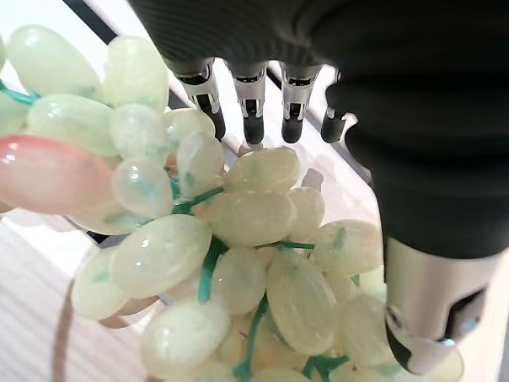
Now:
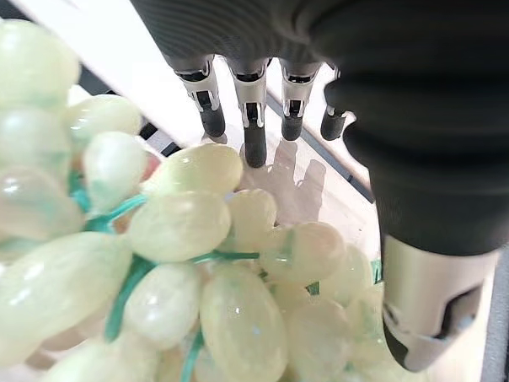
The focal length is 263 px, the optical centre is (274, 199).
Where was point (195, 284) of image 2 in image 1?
[256, 263]
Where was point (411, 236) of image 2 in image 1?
on the gripper
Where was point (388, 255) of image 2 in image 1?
on the gripper
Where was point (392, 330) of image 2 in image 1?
on the gripper
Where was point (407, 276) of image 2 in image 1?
on the gripper
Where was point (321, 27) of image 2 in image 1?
on the gripper
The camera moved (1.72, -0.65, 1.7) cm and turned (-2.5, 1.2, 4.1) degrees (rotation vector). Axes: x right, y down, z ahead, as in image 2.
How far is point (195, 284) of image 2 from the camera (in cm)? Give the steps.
Same point in image 1: (256, 263)
Lens distortion: small
Without the rotation = (256, 263) rotated by (2.5, -1.2, -4.1) degrees = (255, 252)
Shift in x = 255 - 195 = 60 px
Pixels from centre = 255 - 274 = -19 px
Depth = (focal length * move right - pixels from centre * move ahead) / shift = (263 * 1.72 - (-19) * 1.7) / 60 = (452.36 - (-32.3)) / 60 = 484.66 / 60 = 8.1 cm
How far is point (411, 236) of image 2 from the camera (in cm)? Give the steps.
Same point in image 1: it moves with the camera, so can't triangulate
Estimated depth ~ 6.0 cm
